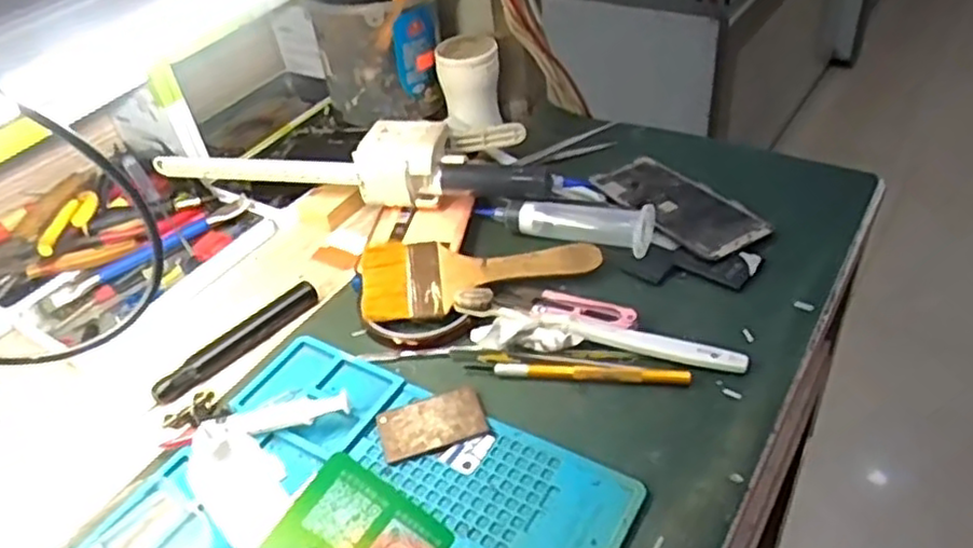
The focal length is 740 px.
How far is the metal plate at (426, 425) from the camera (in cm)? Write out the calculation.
Edges: (380, 441), (484, 408)
Actual size across the line of sight ≈ 6.4 cm
Size in the image = √((484 − 380)² + (441 − 408)²) = 109 px
Depth = focal length × actual size ÷ size in the image = 740 × 6.4 ÷ 109 = 43.4 cm
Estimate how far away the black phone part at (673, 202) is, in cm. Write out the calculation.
Edges: (606, 172), (749, 245)
Actual size across the line of sight ≈ 12.2 cm
Size in the image = √((749 − 606)² + (245 − 172)²) = 161 px
Depth = focal length × actual size ÷ size in the image = 740 × 12.2 ÷ 161 = 56.1 cm
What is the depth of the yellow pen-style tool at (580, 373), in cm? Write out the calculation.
Edges: (493, 369), (691, 377)
Actual size across the line of sight ≈ 12.1 cm
Size in the image = √((691 − 493)² + (377 − 369)²) = 198 px
Depth = focal length × actual size ÷ size in the image = 740 × 12.1 ÷ 198 = 45.2 cm
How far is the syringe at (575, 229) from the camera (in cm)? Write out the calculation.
Edges: (474, 211), (655, 216)
Actual size across the line of sight ≈ 13.3 cm
Size in the image = √((655 − 474)² + (216 − 211)²) = 181 px
Depth = focal length × actual size ÷ size in the image = 740 × 13.3 ÷ 181 = 54.4 cm
